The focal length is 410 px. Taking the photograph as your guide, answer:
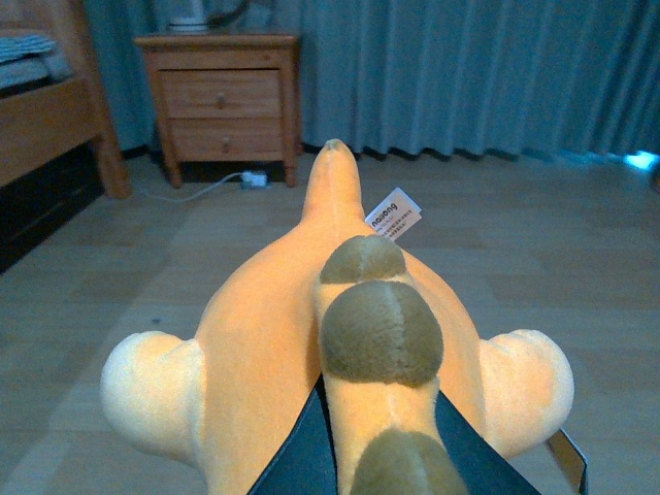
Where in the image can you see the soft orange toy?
(278, 330)

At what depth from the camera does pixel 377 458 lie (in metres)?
0.06

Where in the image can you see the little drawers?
(222, 98)

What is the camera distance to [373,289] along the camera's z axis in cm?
7.2

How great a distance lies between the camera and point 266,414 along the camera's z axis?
0.369 ft

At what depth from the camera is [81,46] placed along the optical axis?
118.5cm

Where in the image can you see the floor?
[536,236]

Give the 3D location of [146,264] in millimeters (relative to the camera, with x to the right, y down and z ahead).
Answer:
(-492, 35, 1100)

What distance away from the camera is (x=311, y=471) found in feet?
0.20

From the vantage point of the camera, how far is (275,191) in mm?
1454

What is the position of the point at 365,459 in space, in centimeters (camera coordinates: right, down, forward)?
(0.5, 3.1, 6.1)

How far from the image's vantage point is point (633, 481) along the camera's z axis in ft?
1.97

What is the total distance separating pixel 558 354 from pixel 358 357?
14.3 centimetres

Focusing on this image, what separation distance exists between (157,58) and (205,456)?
1.38 metres

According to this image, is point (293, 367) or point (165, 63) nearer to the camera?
point (293, 367)

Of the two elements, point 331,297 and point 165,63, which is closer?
point 331,297

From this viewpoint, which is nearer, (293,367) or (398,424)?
(398,424)

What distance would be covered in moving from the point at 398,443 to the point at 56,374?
92.7 cm

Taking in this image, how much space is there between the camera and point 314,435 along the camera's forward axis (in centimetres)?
6.9
